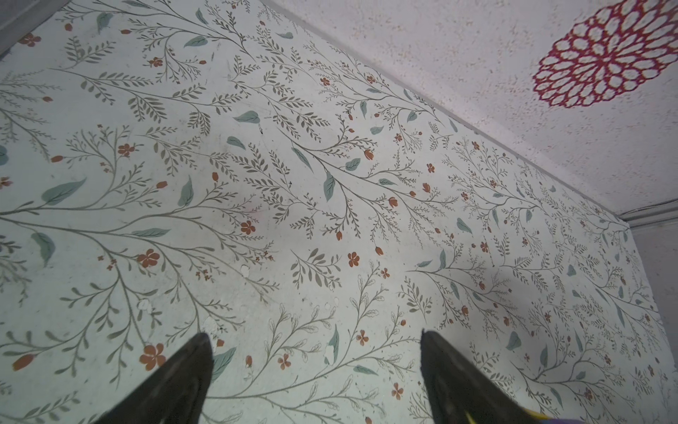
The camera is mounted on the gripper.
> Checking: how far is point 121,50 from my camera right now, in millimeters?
271 mm
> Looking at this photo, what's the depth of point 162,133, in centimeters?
25.6 cm
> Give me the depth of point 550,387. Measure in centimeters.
33.0 cm
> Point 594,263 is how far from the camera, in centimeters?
47.0 cm
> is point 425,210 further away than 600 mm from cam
No
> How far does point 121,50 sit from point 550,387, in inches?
26.7 in
